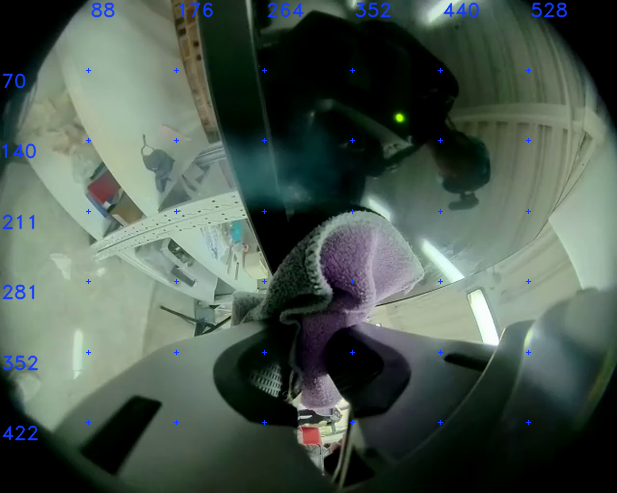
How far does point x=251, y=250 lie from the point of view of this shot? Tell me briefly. The camera is 1.152 meters from point x=251, y=250.
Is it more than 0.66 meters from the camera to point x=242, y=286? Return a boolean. true
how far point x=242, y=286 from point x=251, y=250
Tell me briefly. Close to 0.295 meters.
